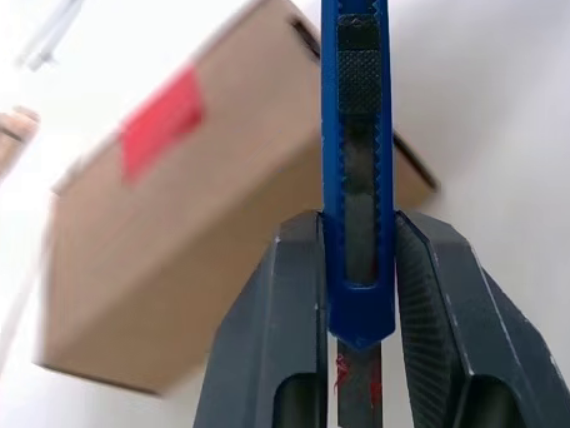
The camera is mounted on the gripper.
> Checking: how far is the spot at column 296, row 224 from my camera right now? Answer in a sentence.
Judging by eye, the spot at column 296, row 224 is 8.5 cm from the camera.
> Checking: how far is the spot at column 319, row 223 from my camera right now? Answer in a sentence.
Judging by eye, the spot at column 319, row 223 is 8.6 cm from the camera.
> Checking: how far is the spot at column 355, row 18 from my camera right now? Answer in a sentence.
Judging by eye, the spot at column 355, row 18 is 9.4 cm from the camera.
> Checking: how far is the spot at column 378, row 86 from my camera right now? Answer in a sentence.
Judging by eye, the spot at column 378, row 86 is 9.2 cm from the camera.
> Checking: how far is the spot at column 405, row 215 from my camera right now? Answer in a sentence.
Judging by eye, the spot at column 405, row 215 is 8.9 cm from the camera.
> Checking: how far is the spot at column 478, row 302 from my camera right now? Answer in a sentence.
Judging by eye, the spot at column 478, row 302 is 6.5 cm from the camera.
